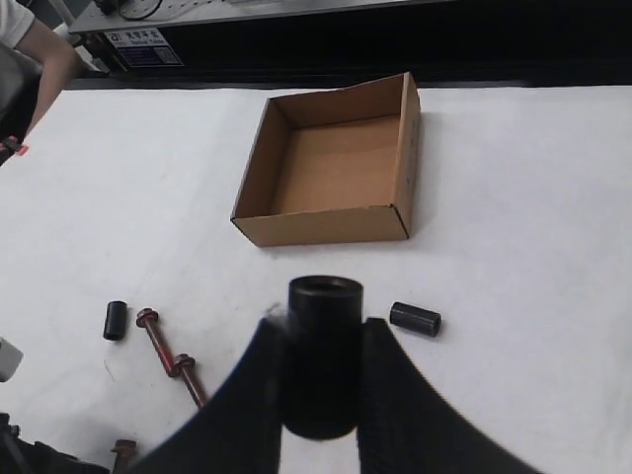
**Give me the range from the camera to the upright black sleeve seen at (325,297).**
Roughly 10.4 cm.

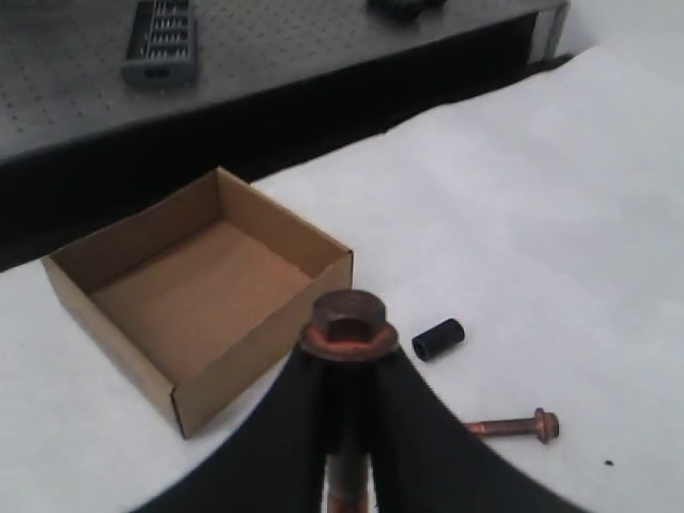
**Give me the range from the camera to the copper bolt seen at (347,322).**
Roughly 10.5 cm.

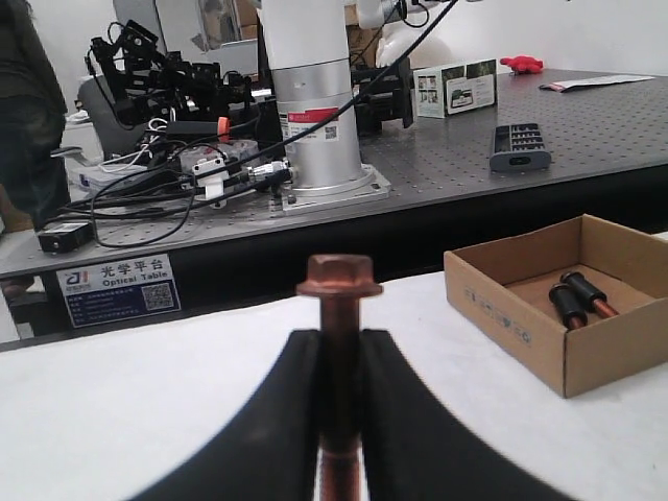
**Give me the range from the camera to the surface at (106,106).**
Roughly 106.1 cm.

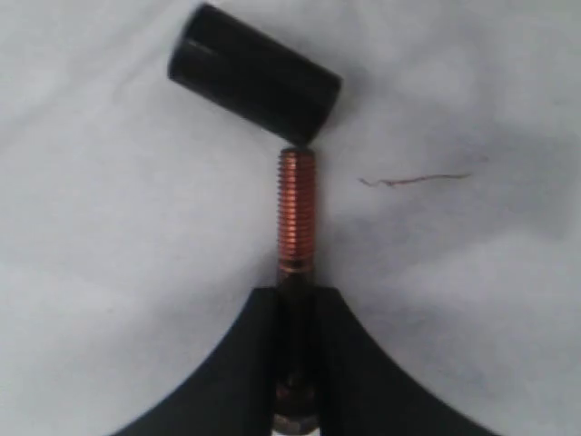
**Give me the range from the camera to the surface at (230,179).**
Roughly 11.1 cm.

